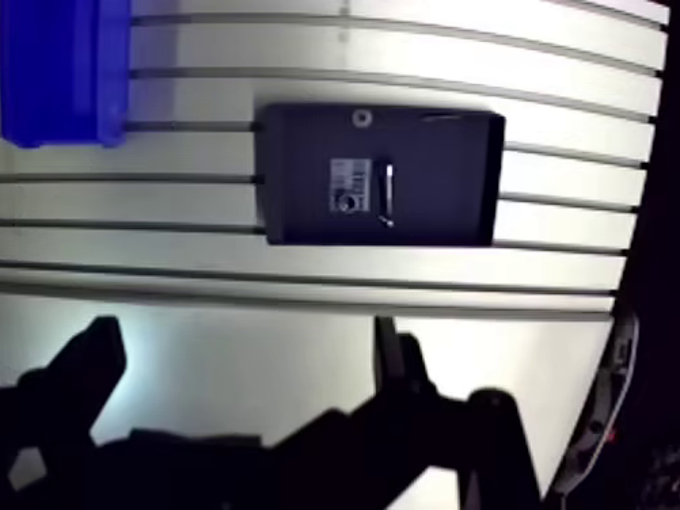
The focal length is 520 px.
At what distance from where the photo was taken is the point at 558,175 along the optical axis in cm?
48.2

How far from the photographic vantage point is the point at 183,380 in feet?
1.801

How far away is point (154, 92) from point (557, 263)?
43.8 cm

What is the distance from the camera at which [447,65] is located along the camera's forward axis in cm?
44.0

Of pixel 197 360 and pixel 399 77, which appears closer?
pixel 399 77

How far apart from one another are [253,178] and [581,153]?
327 millimetres

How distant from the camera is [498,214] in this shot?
49.7cm

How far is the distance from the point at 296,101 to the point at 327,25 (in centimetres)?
7.5

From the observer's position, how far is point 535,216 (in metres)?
0.498

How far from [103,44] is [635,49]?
0.491 meters

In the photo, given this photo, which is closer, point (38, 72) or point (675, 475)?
point (38, 72)

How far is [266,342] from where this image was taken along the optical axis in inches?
21.03

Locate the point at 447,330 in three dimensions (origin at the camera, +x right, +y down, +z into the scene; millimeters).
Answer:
(112, 78, 534)

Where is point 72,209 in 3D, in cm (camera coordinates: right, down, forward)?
(-27.2, -4.8, 48.0)

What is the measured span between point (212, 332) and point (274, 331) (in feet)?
0.216

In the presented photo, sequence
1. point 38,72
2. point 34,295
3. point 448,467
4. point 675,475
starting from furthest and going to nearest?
point 675,475 > point 34,295 > point 38,72 > point 448,467

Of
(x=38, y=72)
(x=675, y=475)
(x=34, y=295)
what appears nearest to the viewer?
(x=38, y=72)

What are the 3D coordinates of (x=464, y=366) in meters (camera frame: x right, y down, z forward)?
(0.138, 0.123, 0.555)

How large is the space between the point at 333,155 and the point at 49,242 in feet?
1.027

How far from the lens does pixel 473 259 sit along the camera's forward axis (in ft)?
1.688

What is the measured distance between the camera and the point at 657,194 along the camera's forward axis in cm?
145.2

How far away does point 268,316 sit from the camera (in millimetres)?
522

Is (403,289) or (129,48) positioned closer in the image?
(129,48)
